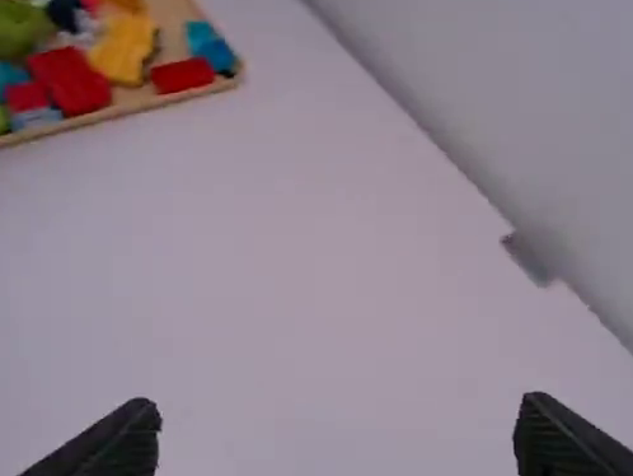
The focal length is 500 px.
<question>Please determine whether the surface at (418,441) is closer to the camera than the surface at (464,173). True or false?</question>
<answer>True</answer>
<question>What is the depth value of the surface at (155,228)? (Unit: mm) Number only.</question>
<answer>471</answer>
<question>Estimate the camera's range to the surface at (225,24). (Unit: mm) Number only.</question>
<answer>675</answer>
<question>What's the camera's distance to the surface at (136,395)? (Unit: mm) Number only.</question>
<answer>382</answer>
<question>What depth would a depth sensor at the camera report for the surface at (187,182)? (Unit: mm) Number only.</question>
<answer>508</answer>
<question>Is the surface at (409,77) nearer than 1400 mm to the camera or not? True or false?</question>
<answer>True</answer>
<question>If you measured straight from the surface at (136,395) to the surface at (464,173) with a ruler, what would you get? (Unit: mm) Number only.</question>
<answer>431</answer>
